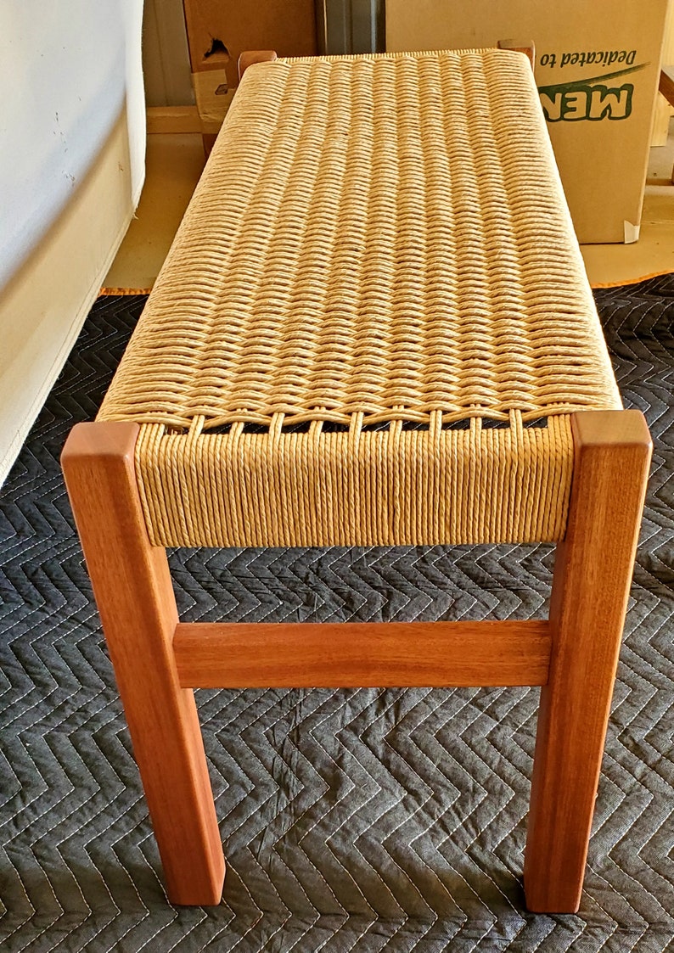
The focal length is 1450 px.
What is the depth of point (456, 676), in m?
1.253
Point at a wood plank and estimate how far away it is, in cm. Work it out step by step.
Location: (586, 651)
Edges: (547, 910), (616, 411)
Apparent size = √((616 − 547)² + (910 − 411)²) = 504 px
True size ≈ 42.0 cm
Depth = focal length × true size / apparent size = 1450 × 42.0 / 504 = 120.8 cm
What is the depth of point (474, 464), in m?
1.130
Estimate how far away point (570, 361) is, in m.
1.204
